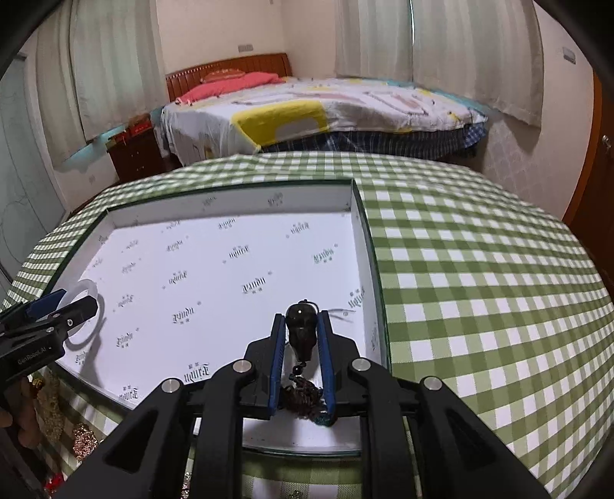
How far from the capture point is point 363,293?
0.153 m

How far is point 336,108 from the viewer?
1.531ft

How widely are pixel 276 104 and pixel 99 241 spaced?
43.8 cm

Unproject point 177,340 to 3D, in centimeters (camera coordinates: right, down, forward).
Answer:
(-8.4, 5.3, 14.1)

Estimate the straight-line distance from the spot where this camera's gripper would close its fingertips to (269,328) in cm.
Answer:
2.6

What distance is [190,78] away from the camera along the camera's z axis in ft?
5.072

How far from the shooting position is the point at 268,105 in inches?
16.92

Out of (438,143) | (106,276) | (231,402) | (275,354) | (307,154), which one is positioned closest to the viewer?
(231,402)

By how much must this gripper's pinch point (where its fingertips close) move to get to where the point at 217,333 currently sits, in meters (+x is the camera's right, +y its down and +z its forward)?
(-0.056, 0.010, 0.015)

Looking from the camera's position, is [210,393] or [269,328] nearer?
[210,393]

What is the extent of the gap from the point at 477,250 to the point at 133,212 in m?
0.393

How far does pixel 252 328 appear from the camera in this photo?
14.6 centimetres

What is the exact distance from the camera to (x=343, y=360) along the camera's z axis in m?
0.081

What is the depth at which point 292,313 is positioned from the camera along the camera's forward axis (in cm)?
11.7

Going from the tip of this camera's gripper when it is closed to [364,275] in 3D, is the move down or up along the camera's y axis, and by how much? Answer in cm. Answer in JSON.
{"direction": "up", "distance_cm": 2.9}

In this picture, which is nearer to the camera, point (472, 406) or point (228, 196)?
point (472, 406)

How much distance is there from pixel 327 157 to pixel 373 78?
156.5cm

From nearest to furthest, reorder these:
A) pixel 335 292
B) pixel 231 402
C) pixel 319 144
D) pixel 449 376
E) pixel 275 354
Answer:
pixel 231 402 < pixel 275 354 < pixel 449 376 < pixel 335 292 < pixel 319 144

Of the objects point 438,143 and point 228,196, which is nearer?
point 228,196

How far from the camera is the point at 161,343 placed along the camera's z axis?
14.0 centimetres

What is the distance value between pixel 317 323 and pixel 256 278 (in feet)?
0.247

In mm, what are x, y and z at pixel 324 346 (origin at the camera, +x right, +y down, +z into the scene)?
(10, 34, 91)

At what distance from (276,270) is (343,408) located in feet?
0.417

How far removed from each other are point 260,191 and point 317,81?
6.055 ft

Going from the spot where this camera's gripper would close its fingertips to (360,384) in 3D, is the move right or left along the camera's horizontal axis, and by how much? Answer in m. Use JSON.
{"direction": "right", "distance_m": 0.019}

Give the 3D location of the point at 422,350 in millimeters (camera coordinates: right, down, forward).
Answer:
(76, 54, 125)

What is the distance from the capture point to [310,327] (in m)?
0.115
